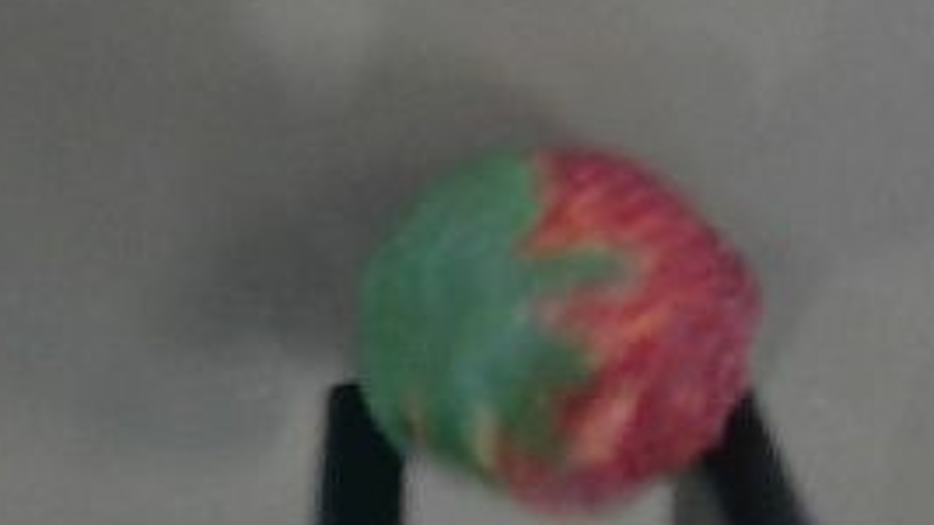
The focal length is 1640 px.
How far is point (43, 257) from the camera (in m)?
0.142
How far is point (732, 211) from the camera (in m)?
0.151
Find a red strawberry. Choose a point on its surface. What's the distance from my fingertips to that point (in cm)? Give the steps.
Where the fingertips would meet: at (543, 485), depth ≈ 15.9 cm
Red strawberry: at (557, 320), depth ≈ 12.4 cm
Ahead = object depth - fingertip depth = 12.4 - 15.9 = -3.5 cm
Right of the fingertips ≈ -0.1 cm
Down from the fingertips ≈ -2.1 cm
Distance = √(ahead² + right² + down²) = √((-3.5)² + (-0.1)² + (-2.1)²) = 4.1 cm
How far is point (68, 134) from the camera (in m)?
0.135
